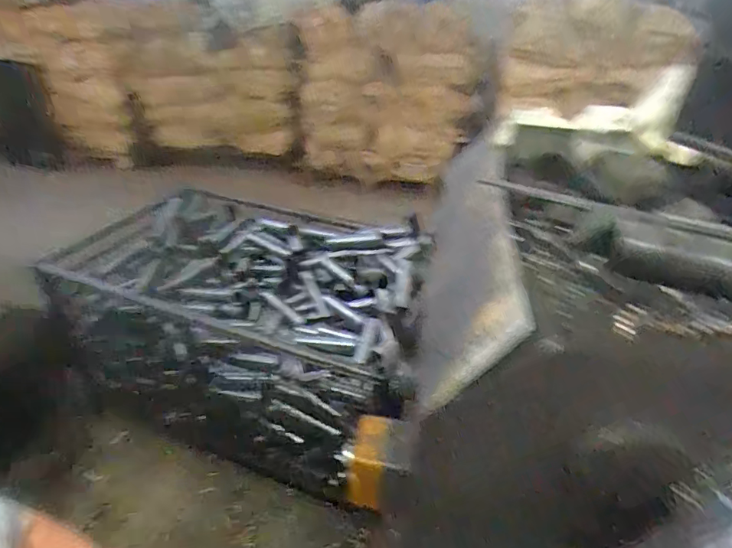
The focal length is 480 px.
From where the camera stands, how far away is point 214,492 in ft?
4.72

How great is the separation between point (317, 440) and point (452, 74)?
219.3cm

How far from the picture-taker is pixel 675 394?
0.40 meters

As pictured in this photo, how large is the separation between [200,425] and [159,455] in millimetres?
167

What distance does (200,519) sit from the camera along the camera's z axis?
1413mm

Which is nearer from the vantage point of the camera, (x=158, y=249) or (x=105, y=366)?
(x=105, y=366)

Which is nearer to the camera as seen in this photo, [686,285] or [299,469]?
[686,285]

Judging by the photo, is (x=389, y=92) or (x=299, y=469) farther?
(x=389, y=92)

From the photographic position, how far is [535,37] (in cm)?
251.0

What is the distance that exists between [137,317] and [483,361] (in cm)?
125.5

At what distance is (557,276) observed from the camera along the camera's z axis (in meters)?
0.42

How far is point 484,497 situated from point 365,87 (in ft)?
8.38

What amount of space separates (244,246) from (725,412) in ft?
4.87

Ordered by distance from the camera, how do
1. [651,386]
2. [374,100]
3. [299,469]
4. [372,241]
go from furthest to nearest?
[374,100]
[372,241]
[299,469]
[651,386]

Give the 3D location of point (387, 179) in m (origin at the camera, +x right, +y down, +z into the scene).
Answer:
(0.126, -0.566, 2.889)

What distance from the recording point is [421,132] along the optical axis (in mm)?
2699

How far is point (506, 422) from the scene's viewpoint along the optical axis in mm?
448

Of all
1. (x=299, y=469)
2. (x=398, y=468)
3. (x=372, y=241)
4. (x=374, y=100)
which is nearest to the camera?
(x=398, y=468)

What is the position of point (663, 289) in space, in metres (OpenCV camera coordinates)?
(0.256, 0.014, 0.416)

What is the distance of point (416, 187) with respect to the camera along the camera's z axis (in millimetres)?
2925

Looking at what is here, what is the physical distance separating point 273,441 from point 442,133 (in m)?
1.92

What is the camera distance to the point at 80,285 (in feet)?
4.47

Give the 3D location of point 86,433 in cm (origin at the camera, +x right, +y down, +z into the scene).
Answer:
(-86.0, 49.2, 148.7)
